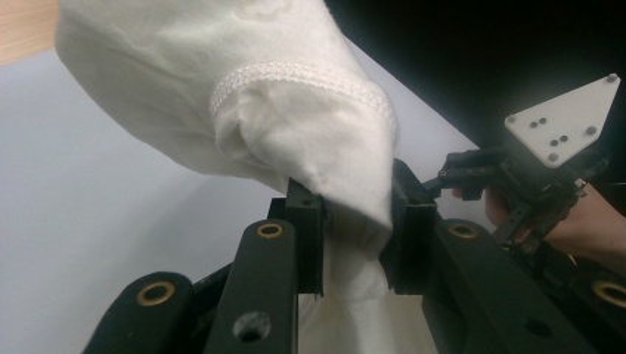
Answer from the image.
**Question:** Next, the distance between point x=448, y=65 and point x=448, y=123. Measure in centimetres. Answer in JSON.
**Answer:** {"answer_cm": 8.3}

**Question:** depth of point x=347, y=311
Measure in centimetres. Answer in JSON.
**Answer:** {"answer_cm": 9.1}

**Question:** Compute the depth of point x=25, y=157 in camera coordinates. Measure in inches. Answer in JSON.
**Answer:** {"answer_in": 9.2}

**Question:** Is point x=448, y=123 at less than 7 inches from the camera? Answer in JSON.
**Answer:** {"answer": false}

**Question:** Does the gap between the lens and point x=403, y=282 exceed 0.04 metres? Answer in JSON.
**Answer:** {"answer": true}

